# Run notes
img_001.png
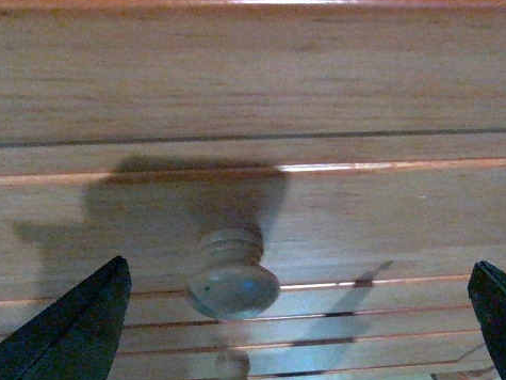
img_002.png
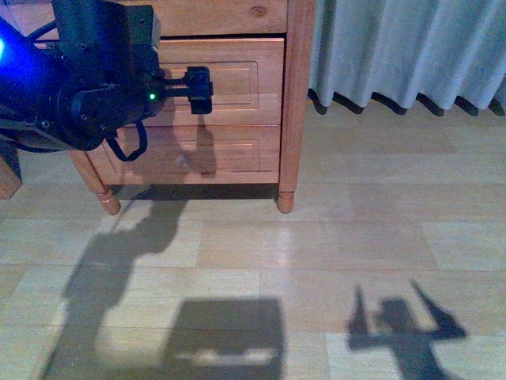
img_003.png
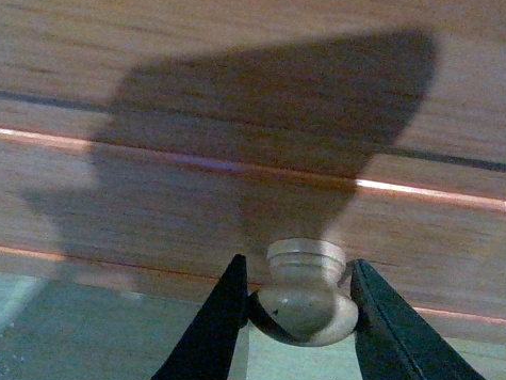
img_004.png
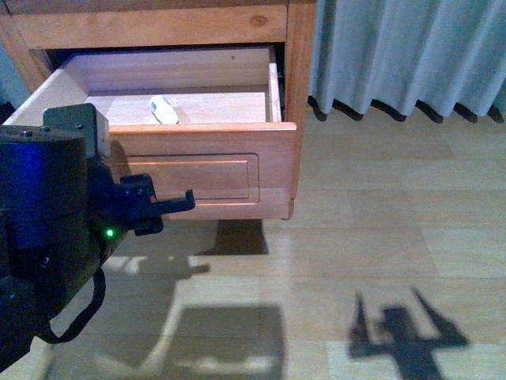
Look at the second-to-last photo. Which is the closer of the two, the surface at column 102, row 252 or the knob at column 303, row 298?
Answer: the knob at column 303, row 298
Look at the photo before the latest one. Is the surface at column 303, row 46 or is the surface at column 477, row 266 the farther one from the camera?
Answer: the surface at column 477, row 266
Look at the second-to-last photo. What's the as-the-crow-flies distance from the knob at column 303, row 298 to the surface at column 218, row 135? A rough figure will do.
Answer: about 0.04 meters
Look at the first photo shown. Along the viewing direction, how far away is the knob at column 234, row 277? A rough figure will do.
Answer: about 0.10 meters
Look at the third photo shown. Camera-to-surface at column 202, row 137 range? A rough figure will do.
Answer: about 0.07 meters
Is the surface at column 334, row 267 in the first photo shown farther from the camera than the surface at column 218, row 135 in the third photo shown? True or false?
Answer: true
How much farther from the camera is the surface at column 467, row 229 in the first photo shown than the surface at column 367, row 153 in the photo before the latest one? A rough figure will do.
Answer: 0.05 meters
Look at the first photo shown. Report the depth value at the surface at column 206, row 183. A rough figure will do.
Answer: about 0.09 meters
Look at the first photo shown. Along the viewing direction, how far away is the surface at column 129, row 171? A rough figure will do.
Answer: about 0.09 meters
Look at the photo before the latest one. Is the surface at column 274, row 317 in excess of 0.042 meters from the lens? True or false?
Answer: true
